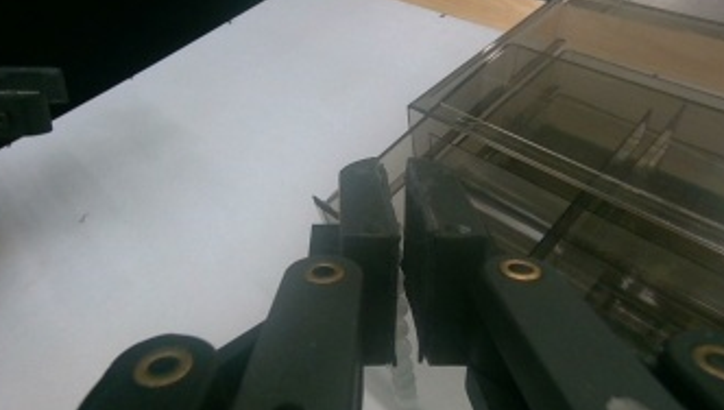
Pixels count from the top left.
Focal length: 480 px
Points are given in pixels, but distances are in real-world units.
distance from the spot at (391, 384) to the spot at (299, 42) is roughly 0.36 m
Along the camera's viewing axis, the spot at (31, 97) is 0.26 m out.
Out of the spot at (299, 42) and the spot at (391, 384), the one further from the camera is the spot at (299, 42).
